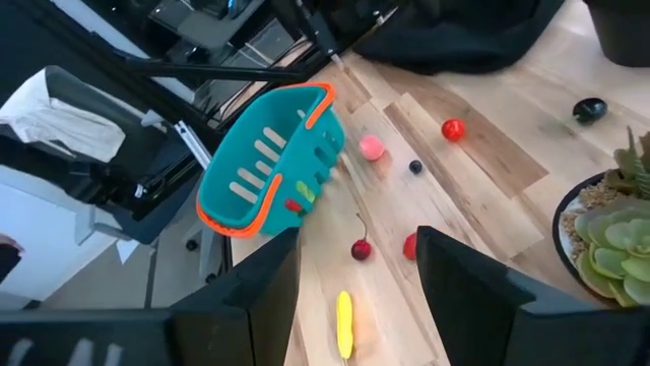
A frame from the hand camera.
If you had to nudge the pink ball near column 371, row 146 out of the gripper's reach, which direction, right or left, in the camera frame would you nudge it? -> right
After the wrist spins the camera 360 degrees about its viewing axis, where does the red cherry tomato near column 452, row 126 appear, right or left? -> right
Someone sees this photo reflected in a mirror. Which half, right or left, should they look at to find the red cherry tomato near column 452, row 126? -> left
